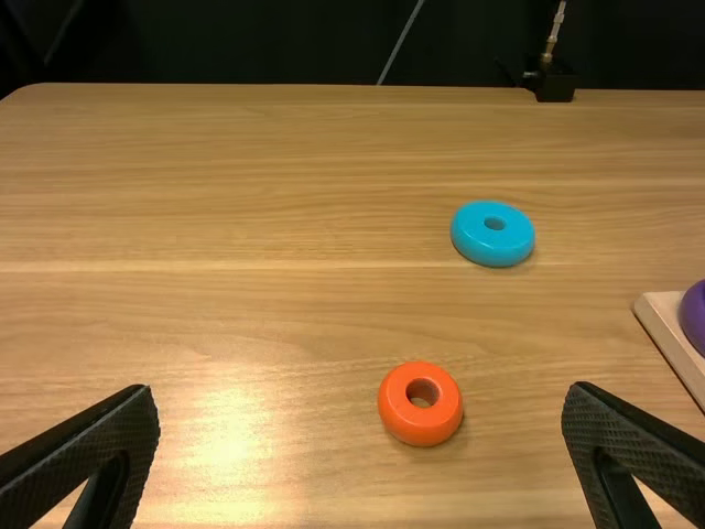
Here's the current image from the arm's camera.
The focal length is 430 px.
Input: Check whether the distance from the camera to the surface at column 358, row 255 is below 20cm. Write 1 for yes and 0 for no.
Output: 0
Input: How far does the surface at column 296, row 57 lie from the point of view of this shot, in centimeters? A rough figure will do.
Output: 58cm
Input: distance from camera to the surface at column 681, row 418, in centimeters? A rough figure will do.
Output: 23cm
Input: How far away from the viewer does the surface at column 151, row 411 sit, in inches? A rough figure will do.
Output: 3in
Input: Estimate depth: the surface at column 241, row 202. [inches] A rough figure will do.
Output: 14in
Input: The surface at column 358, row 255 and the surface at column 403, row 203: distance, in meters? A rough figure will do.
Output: 0.08m
